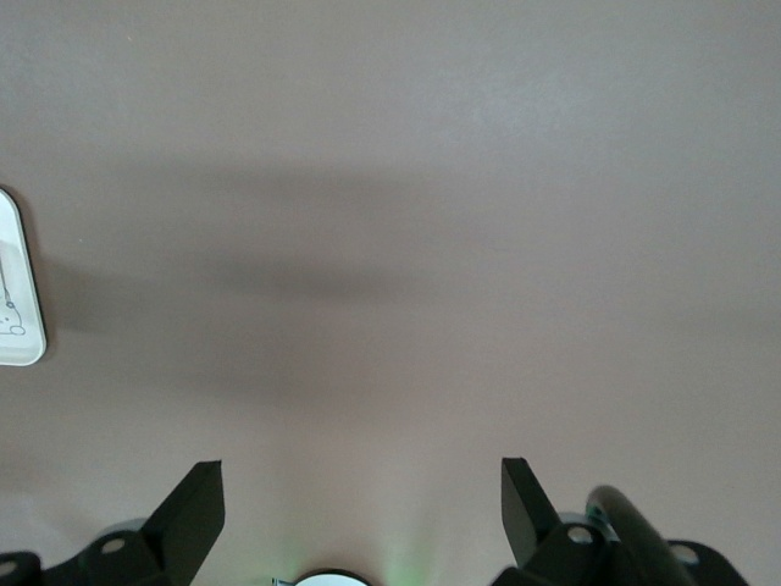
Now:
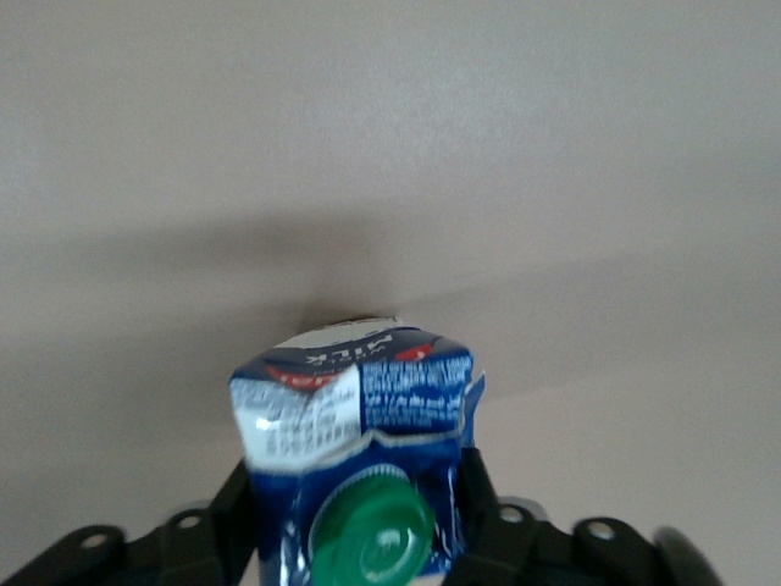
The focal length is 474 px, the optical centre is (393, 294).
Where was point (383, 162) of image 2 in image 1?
[473, 173]
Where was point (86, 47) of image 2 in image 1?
[325, 78]
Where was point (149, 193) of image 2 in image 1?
[337, 163]
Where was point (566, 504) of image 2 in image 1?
[536, 406]
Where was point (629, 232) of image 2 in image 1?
[611, 243]
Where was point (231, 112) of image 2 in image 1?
[394, 128]
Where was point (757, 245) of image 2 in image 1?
[691, 268]
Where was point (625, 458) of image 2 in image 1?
[580, 385]
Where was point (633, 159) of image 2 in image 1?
[623, 200]
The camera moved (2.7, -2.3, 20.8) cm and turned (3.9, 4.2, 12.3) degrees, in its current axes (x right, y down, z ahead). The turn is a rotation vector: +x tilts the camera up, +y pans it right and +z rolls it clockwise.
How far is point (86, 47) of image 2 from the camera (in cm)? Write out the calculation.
Same point in image 1: (325, 78)
Lens distortion: small
Corrected for the turn = (325, 78) rotated by (-3.9, -4.2, -12.3) degrees = (251, 135)
Disparity in x = 251 - 86 = 165 px
Pixels from centre = 251 - 393 = -142 px
Depth = (focal length · move right - pixels from centre · move ahead) / disparity = (474 · 2.7 - (-142) · 20.8) / 165 = (1279.8 - (-2953.6)) / 165 = 4233.4 / 165 = 25.7 cm
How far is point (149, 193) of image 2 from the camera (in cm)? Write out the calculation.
Same point in image 1: (337, 163)
Lens distortion: small
Corrected for the turn = (337, 163) rotated by (-3.9, -4.2, -12.3) degrees = (280, 214)
Disparity in x = 280 - 149 = 131 px
Pixels from centre = 280 - 393 = -113 px
Depth = (focal length · move right - pixels from centre · move ahead) / disparity = (474 · 2.7 - (-113) · 20.8) / 131 = (1279.8 - (-2350.4)) / 131 = 3630.2 / 131 = 27.7 cm
